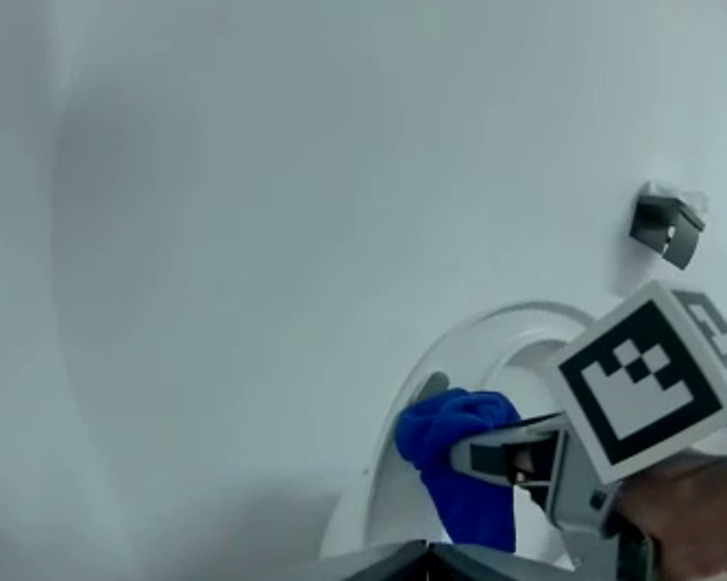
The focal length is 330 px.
Is it the plain white wall at (273, 153) or the surface at (584, 405) that's farther from the camera?
the plain white wall at (273, 153)
What is the distance between the camera and the surface at (708, 508) in cm?
approximately 7.2 centimeters
i need the depth for the surface at (699, 342)
Give it in cm.
approximately 8.4 centimeters
Tell me the distance between the plain white wall at (273, 153) and the surface at (699, 342). Give it in cm.
approximately 48.3 centimeters
Would you say the surface at (562, 340) or the surface at (667, 360) is farther from the camera?
the surface at (562, 340)
Distance between the surface at (584, 405) and the surface at (142, 399) please
Give it in cm.
approximately 55.9 centimeters
